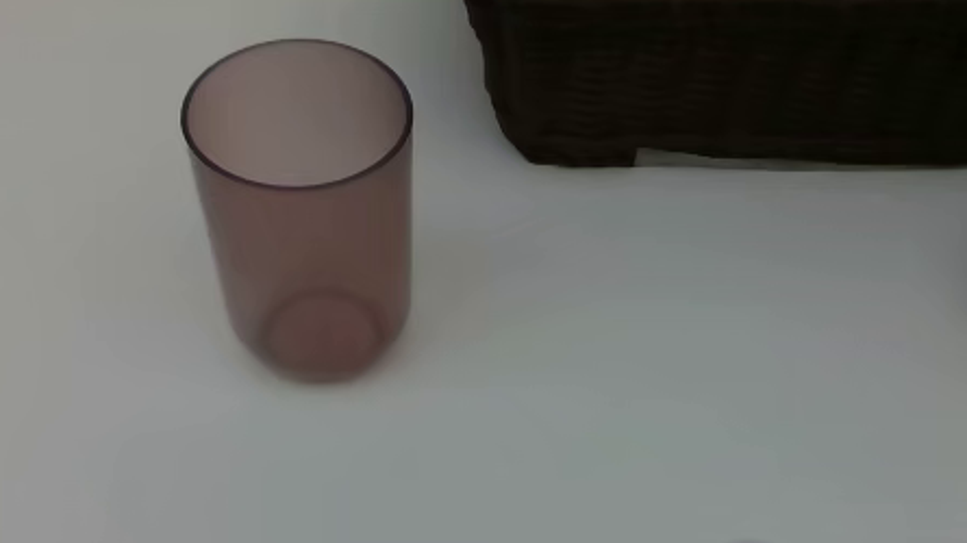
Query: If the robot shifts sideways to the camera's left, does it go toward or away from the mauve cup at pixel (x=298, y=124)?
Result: Toward.
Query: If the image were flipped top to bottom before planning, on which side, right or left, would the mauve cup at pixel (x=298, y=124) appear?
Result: Left.
